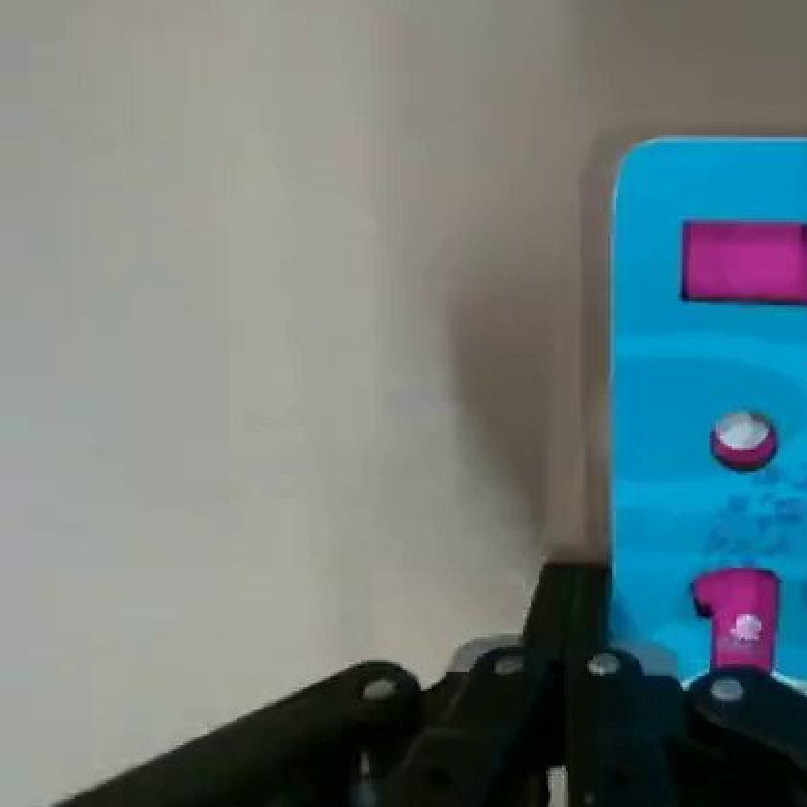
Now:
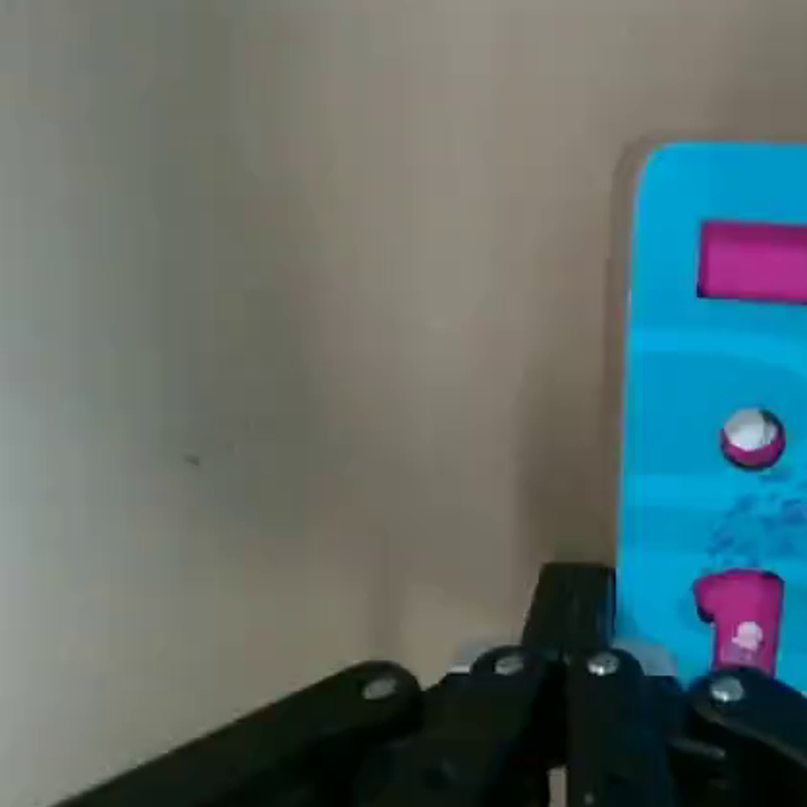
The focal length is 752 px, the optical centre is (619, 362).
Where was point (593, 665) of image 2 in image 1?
on the gripper
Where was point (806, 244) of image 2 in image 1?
moved
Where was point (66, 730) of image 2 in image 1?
out of view
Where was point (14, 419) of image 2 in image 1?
out of view
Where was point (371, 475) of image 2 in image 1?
out of view
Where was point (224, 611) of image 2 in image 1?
out of view
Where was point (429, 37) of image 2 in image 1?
out of view
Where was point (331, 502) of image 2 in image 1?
out of view
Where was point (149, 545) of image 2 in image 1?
out of view
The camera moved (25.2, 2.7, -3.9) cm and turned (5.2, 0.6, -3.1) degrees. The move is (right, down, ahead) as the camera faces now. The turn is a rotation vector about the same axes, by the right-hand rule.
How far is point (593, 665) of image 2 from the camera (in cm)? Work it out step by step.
In image 1: it moves with the camera, so can't triangulate
Estimated depth ≈ 10.8 cm
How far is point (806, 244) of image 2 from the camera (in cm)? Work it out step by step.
In image 1: it moved, so can't triangulate
Estimated depth ≈ 12.4 cm
